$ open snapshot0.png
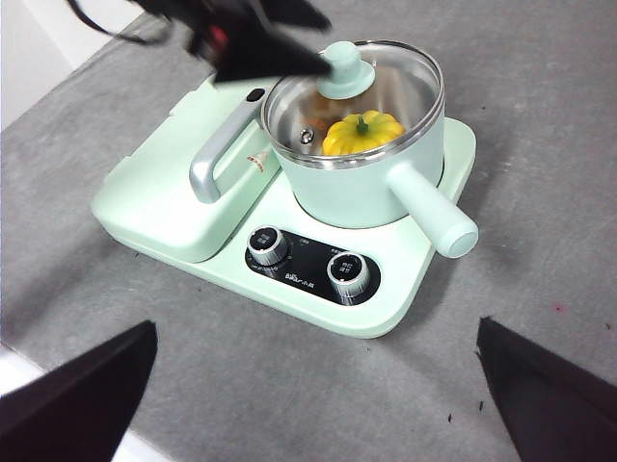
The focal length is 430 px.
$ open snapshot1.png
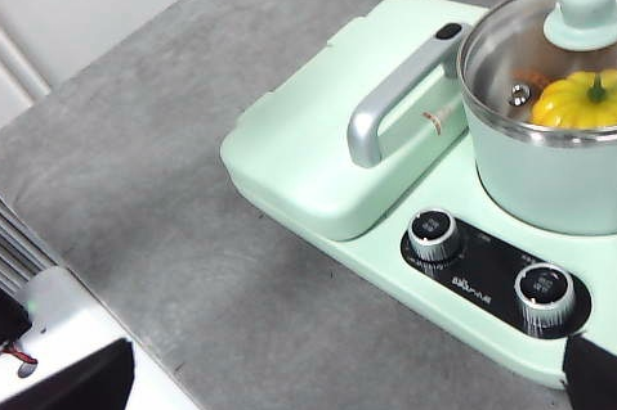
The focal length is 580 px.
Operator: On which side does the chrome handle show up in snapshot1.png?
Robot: right
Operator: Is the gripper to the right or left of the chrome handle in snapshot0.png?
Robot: right
